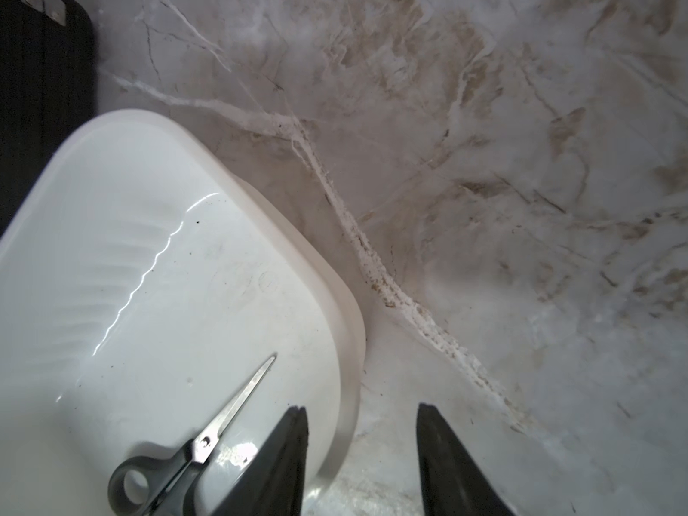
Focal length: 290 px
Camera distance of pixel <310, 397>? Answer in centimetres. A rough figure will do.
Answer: 16
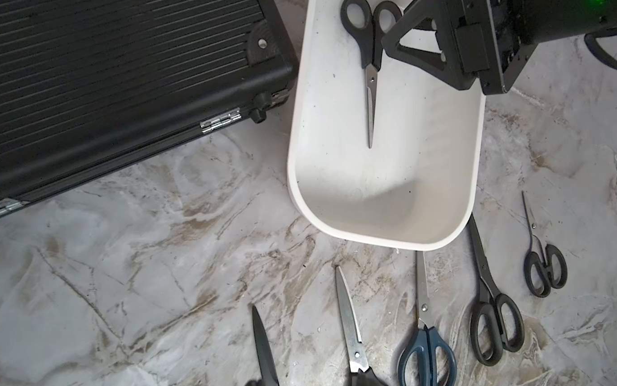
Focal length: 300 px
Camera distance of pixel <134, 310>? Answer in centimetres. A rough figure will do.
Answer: 24
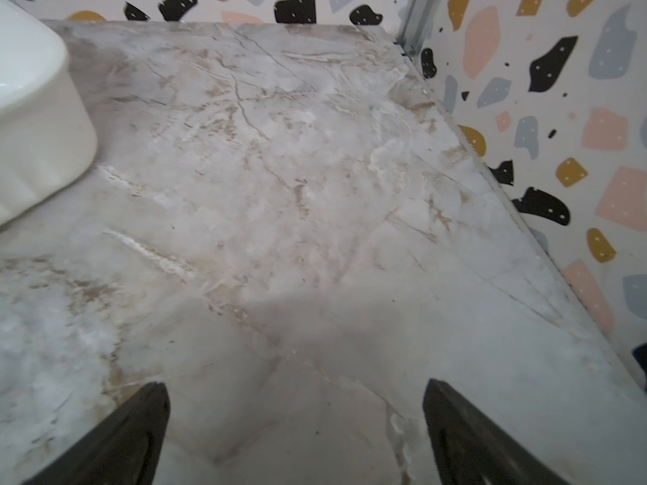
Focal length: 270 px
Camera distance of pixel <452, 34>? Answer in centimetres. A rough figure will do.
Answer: 36
